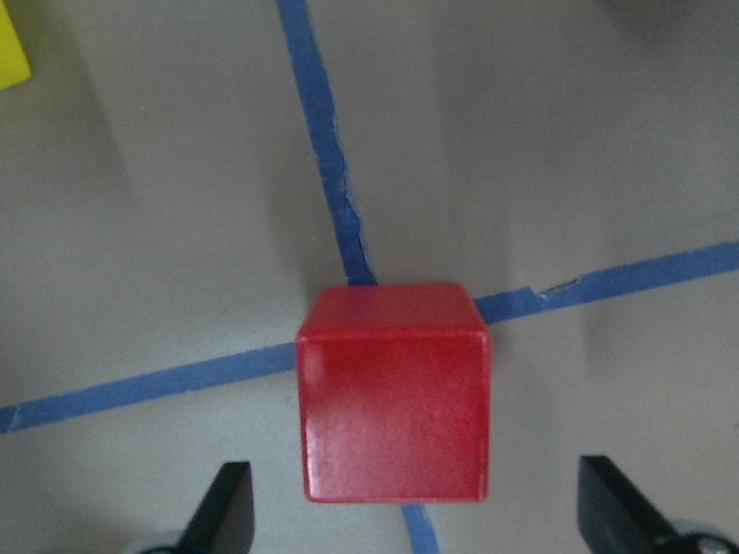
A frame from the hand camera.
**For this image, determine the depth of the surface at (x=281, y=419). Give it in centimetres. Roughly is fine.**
20 centimetres from the camera.

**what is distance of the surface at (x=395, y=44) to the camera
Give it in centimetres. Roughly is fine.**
17 centimetres.

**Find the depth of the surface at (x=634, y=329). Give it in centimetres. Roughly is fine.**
Its depth is about 18 centimetres.

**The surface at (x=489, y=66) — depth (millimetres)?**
Roughly 165 millimetres from the viewpoint.

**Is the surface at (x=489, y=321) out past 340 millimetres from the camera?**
No.

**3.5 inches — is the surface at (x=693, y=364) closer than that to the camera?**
No.

